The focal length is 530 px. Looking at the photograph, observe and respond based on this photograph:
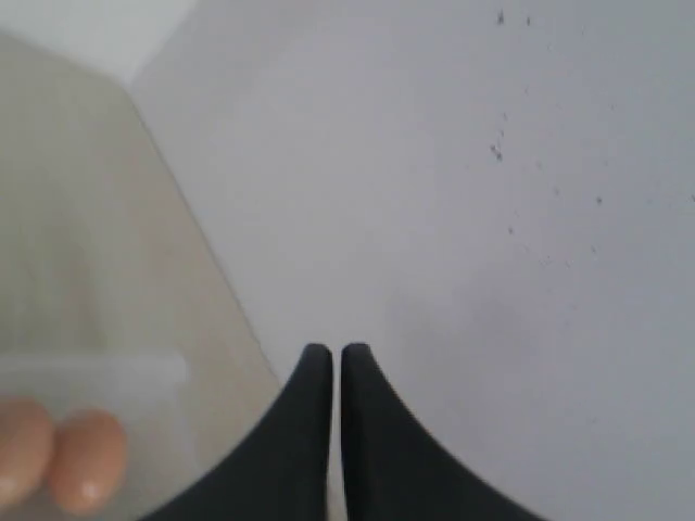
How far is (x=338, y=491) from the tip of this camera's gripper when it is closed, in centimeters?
43.0

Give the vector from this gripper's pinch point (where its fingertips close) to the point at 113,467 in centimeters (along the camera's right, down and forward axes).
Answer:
(-13.0, 9.8, 18.5)

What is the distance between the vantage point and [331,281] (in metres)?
0.542

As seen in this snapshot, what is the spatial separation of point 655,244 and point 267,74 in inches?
17.85

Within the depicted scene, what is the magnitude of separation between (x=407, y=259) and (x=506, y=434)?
169 millimetres

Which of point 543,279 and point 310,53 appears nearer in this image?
point 543,279

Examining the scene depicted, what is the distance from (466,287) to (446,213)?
0.070 meters

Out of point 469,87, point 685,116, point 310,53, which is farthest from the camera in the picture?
point 310,53

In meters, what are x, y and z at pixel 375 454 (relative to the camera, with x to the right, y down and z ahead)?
(0.004, 0.030, 0.075)

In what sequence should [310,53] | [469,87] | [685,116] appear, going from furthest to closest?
[310,53]
[469,87]
[685,116]

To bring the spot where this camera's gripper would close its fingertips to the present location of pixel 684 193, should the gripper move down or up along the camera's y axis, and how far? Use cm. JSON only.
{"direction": "up", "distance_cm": 6.4}

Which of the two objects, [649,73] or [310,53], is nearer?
[649,73]

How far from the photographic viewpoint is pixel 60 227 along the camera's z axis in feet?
1.601

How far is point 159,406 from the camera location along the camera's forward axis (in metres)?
0.357

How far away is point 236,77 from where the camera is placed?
67.5 cm

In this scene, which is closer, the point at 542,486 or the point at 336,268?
the point at 542,486

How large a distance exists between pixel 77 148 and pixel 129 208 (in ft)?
0.315

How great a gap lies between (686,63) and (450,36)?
0.667ft

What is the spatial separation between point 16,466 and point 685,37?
20.41 inches

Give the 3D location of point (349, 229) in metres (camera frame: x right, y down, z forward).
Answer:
(0.004, -0.008, 0.541)

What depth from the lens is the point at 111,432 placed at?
31.0 cm

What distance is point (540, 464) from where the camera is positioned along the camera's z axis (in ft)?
1.354

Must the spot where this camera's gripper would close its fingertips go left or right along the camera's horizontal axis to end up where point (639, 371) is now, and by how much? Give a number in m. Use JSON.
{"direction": "right", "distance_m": 0.211}

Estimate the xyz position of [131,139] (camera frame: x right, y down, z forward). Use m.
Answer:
(-0.285, -0.131, 0.718)

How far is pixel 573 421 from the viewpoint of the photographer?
405 millimetres

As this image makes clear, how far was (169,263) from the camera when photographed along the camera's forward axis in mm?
572

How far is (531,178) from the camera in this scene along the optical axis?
0.453m
